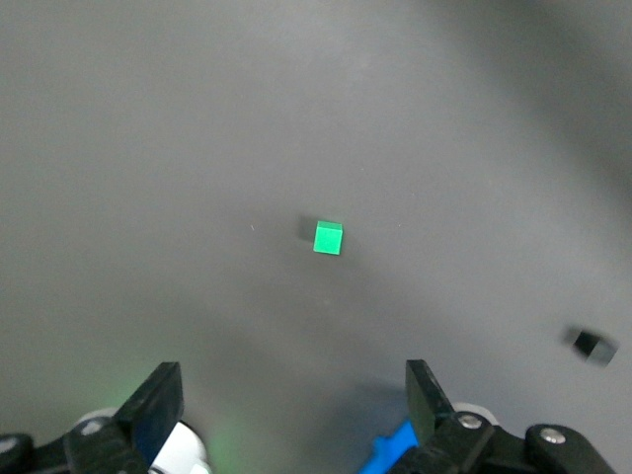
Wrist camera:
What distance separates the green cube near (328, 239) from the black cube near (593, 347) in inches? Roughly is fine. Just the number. 17
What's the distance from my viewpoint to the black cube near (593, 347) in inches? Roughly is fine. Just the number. 22
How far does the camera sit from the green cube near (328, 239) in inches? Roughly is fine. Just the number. 21
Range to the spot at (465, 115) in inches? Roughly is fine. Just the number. 20
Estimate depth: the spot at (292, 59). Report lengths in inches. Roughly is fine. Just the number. 19
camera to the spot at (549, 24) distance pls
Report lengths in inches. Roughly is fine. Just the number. 19
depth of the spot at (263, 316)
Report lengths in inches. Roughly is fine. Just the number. 24
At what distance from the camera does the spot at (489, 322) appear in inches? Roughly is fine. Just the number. 23
